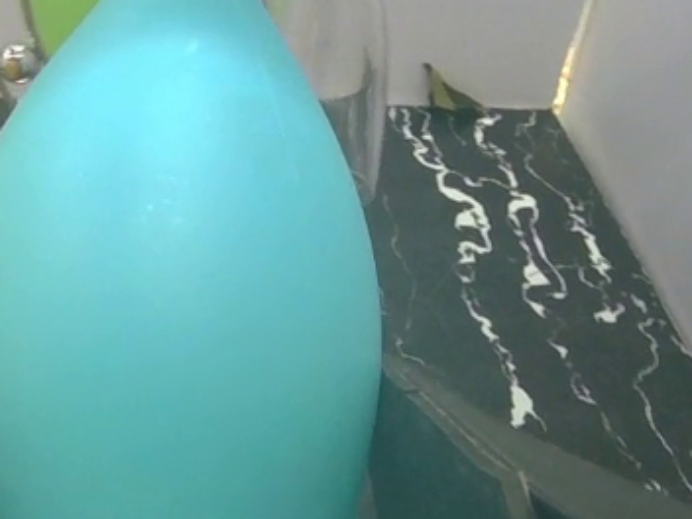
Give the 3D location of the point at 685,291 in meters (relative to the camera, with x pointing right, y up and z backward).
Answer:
(0.196, -0.019, -0.555)

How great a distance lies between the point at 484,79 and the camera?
0.713m

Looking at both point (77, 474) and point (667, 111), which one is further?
point (667, 111)

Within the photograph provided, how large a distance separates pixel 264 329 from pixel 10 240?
0.113ft

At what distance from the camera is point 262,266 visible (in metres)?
0.105

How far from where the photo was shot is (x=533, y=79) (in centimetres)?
72.0

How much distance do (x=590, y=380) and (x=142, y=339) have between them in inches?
17.58

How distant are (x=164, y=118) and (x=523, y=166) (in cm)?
58.3

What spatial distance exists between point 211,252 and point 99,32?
0.110 ft

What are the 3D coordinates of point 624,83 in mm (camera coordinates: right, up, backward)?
(185, 121, -634)

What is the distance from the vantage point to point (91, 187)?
0.101m

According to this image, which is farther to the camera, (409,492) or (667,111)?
(667,111)

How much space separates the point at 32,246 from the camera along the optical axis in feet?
0.335

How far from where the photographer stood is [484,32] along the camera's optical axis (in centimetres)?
68.6

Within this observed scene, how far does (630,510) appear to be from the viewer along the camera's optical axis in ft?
0.257

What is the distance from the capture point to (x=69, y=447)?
0.103 meters

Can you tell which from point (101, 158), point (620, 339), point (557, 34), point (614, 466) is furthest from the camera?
point (557, 34)

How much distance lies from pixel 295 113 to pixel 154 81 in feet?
0.065

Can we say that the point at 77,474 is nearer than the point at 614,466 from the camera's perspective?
Yes

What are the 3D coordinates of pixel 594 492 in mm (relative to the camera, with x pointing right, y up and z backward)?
(22, -21, -84)

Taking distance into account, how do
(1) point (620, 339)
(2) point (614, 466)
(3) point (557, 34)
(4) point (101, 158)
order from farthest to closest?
(3) point (557, 34)
(1) point (620, 339)
(2) point (614, 466)
(4) point (101, 158)

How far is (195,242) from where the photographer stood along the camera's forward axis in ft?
0.333

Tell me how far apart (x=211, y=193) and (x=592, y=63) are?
622mm
